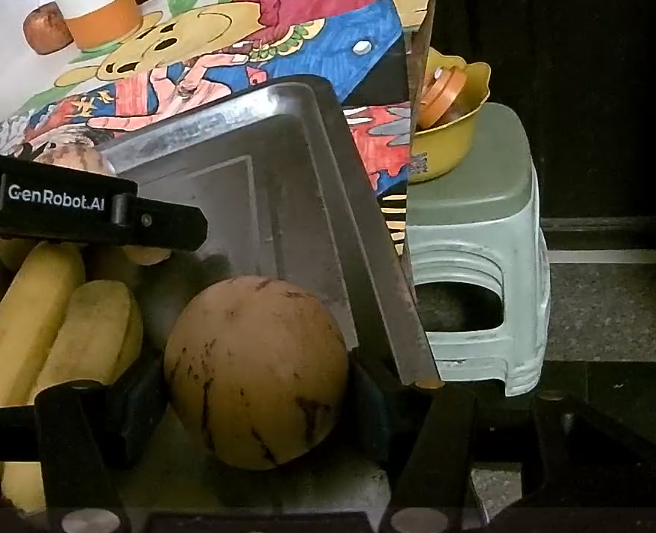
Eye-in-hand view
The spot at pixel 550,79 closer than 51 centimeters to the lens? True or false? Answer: false
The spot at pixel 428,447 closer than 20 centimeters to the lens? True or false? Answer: true
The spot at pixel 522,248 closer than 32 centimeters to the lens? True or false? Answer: false
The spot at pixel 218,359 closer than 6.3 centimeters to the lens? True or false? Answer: false
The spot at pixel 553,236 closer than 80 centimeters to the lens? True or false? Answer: false
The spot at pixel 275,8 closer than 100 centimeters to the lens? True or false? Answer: true
